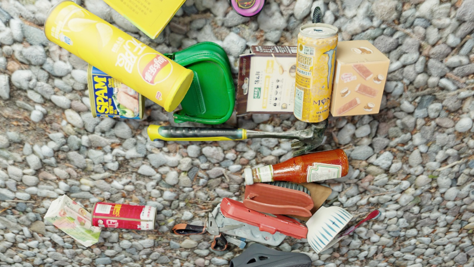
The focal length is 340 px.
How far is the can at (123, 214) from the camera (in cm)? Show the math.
Edge pixels: (91, 213), (155, 218)
Actual span parallel to the image plane ~ 14.1 cm
Apparent span = sqrt((155 - 91)**2 + (218 - 213)**2) = 64 px
Distance from the camera = focal length * actual span / apparent span = 340 * 14.1 / 64 = 74.9 cm
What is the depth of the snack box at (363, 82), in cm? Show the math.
Edge pixels: (360, 40), (360, 114)
Actual span parallel to the image plane ~ 12.4 cm
Apparent span = 114 - 40 = 74 px
Distance from the camera = focal length * actual span / apparent span = 340 * 12.4 / 74 = 57.0 cm
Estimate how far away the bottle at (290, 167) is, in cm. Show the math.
Edge pixels: (244, 178), (348, 161)
Actual span parallel to the image plane ~ 21.3 cm
Apparent span = sqrt((348 - 244)**2 + (178 - 161)**2) = 105 px
Distance from the camera = focal length * actual span / apparent span = 340 * 21.3 / 105 = 69.0 cm
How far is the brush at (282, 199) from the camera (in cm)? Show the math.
Edge pixels: (244, 194), (313, 201)
Actual span parallel to the image plane ~ 14.4 cm
Apparent span = sqrt((313 - 244)**2 + (201 - 194)**2) = 69 px
Distance from the camera = focal length * actual span / apparent span = 340 * 14.4 / 69 = 71.0 cm
